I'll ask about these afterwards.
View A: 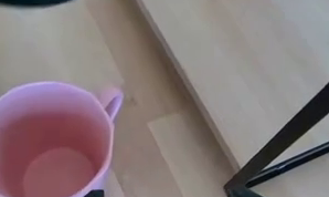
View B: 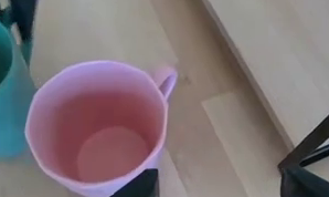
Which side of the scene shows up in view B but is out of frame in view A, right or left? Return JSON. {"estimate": "left"}
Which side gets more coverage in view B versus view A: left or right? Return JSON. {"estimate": "left"}
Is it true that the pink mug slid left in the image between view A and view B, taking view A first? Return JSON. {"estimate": "no"}
